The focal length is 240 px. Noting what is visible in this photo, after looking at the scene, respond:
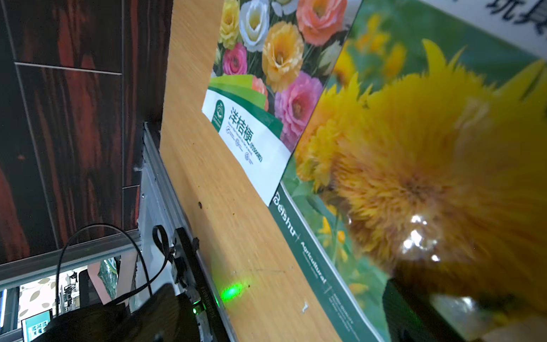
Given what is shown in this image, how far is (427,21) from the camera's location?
0.266ft

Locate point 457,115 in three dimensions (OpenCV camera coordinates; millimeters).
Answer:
(62, -17, 78)

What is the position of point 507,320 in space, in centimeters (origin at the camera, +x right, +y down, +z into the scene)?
(7.3, 4.3, 7.6)

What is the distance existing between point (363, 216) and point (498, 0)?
8.2 centimetres

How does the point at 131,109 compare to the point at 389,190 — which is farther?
the point at 131,109

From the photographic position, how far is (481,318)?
0.266 ft

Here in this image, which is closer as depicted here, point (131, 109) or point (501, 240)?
point (501, 240)

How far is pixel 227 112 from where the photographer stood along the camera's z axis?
19.4 cm

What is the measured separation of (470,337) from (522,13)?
9.6cm

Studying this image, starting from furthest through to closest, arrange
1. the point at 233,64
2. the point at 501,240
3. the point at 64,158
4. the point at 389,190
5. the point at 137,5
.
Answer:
the point at 64,158, the point at 137,5, the point at 233,64, the point at 389,190, the point at 501,240

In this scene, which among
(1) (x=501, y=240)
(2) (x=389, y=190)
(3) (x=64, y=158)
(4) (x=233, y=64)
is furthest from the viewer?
(3) (x=64, y=158)

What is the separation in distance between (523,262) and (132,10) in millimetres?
430

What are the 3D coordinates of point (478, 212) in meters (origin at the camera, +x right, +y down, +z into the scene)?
(0.067, 0.012, 0.078)

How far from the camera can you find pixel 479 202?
7.7cm

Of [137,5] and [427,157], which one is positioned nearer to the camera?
[427,157]

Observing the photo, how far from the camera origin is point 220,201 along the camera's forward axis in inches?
8.81

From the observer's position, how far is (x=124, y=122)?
0.41 metres

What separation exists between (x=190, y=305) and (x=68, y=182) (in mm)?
347

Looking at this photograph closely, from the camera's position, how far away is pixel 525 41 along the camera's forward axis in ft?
0.21

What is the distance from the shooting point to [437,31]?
79 millimetres

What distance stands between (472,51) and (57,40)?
42.5 centimetres

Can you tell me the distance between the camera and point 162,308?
0.314 ft

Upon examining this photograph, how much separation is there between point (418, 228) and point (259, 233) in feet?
0.36
